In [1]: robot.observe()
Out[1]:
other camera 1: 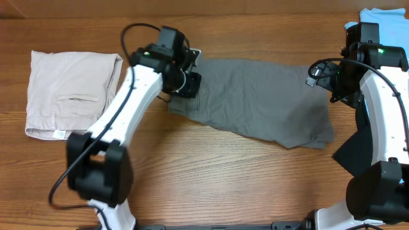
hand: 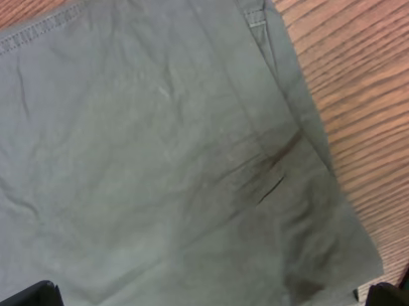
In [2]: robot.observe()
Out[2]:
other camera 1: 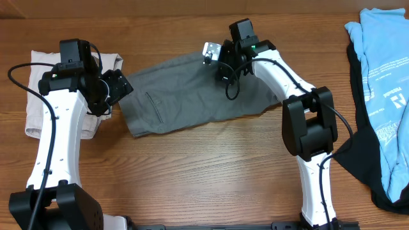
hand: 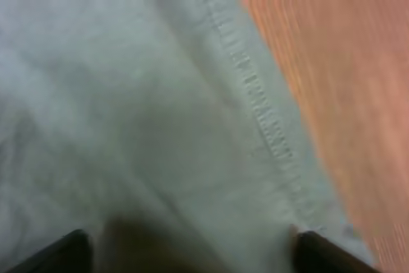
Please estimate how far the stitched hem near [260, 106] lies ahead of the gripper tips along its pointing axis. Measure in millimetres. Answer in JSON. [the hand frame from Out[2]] {"estimate_mm": 75}
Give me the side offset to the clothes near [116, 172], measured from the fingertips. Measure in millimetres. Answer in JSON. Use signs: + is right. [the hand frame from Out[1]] {"right_mm": -81}
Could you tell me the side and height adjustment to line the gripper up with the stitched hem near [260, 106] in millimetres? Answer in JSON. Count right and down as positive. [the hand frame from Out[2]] {"right_mm": 38, "down_mm": -29}
